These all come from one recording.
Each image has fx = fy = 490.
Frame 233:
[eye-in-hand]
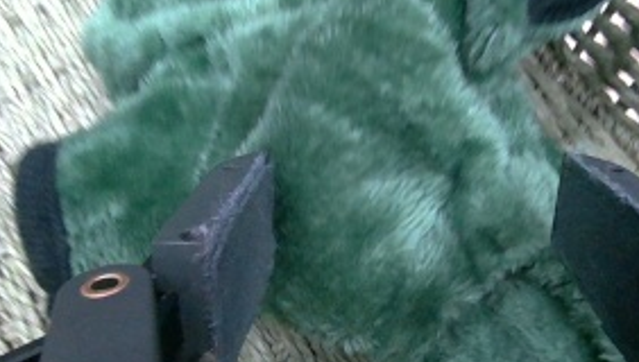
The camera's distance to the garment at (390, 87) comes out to 103 mm.
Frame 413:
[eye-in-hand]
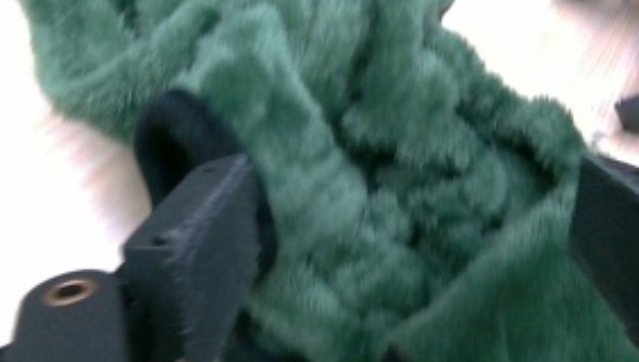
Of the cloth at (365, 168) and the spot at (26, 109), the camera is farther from the spot at (26, 109).
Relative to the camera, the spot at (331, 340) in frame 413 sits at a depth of 130 mm.
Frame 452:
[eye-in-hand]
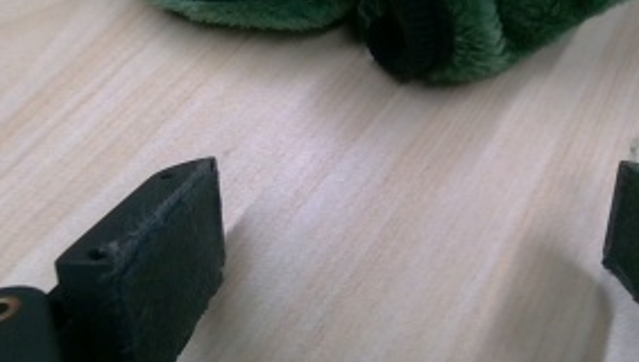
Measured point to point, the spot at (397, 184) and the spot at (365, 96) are 26 mm apart.
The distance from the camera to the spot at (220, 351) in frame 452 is 99 mm.
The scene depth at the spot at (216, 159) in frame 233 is 120 mm.
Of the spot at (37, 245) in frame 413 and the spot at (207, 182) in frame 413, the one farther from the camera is the spot at (37, 245) in frame 413.
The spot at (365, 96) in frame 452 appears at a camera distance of 124 mm.
